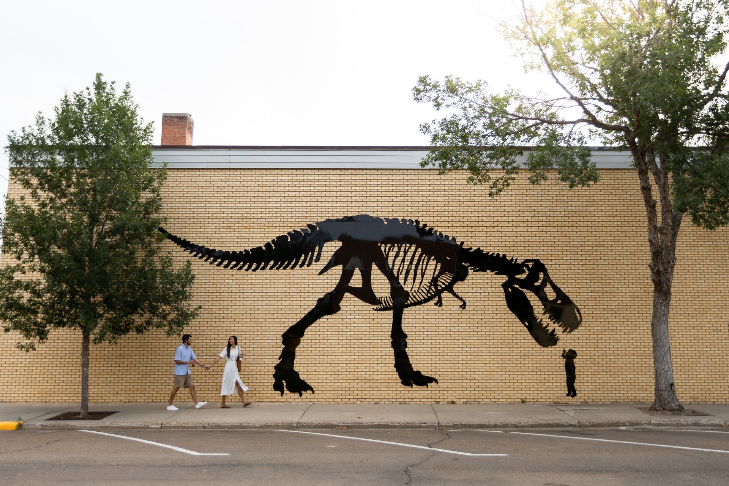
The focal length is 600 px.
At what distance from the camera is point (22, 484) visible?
674cm

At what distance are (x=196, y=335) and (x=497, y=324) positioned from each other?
7040 millimetres

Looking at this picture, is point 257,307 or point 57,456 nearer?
point 57,456

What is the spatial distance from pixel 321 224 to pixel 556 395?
6726mm

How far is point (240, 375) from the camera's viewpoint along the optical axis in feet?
45.7

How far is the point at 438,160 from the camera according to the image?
44.4 feet

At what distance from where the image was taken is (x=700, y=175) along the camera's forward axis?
38.1ft

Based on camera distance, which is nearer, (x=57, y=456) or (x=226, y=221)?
(x=57, y=456)

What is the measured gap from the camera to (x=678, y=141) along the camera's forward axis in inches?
484

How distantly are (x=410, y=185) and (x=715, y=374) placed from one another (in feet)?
27.1

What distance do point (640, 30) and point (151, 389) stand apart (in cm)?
1282

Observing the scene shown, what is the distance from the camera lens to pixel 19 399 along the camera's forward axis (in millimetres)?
13844

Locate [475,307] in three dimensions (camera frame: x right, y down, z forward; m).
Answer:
(2.60, 1.51, 14.15)

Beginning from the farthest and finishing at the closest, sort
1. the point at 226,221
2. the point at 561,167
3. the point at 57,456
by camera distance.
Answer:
1. the point at 226,221
2. the point at 561,167
3. the point at 57,456

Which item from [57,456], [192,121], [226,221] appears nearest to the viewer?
[57,456]

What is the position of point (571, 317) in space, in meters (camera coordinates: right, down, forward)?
(4.83, 1.74, 14.05)

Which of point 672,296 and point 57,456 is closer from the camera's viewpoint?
point 57,456

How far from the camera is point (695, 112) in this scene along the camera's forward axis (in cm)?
1191

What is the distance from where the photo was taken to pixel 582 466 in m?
7.74

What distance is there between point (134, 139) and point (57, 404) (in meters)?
6.30

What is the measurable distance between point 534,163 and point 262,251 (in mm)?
6521

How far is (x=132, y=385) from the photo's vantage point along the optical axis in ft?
45.6

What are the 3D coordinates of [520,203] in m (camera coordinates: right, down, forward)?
(3.77, -0.96, 14.55)
